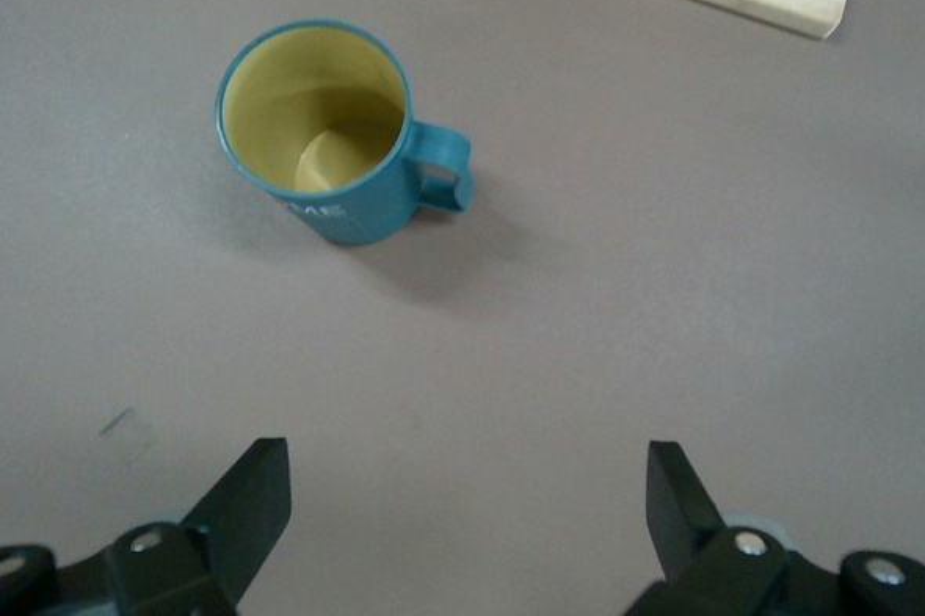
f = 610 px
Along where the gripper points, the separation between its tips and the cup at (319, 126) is 19.1cm.
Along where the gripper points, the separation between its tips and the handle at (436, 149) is 11.2cm.
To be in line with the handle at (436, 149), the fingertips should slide 2.1cm left.
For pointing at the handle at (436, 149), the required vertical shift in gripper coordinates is up.
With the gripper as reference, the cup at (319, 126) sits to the left.
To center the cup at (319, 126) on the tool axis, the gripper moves 9.6cm left and 11.4cm up.
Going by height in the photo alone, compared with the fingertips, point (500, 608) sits lower.
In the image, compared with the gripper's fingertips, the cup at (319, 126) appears higher.
